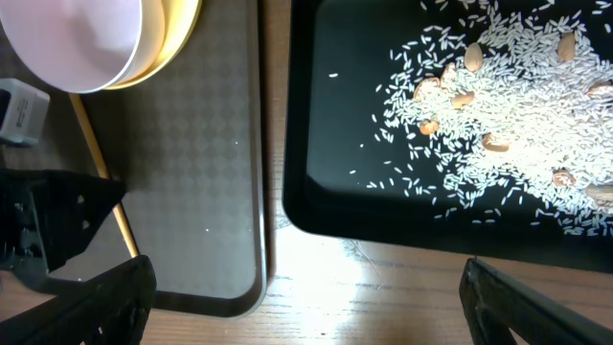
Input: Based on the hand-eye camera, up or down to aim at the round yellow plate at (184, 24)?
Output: Up
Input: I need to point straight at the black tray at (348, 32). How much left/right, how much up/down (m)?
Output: Right 0.033 m / up 0.069 m
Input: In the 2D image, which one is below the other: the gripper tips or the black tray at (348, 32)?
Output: The gripper tips
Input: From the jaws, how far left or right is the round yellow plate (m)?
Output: Left 0.093 m
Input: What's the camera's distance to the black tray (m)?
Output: 0.235 m
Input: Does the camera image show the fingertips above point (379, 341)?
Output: Yes
